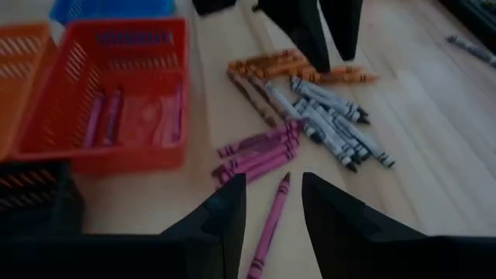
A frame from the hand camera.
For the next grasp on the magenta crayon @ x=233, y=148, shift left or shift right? left
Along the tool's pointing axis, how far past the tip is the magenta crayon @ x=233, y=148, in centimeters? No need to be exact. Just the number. 12
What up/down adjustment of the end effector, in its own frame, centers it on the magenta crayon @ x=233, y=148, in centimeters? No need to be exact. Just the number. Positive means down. 3
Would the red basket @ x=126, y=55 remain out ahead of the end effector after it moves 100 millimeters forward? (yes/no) Yes
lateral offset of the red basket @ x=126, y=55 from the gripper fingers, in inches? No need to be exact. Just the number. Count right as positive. -6
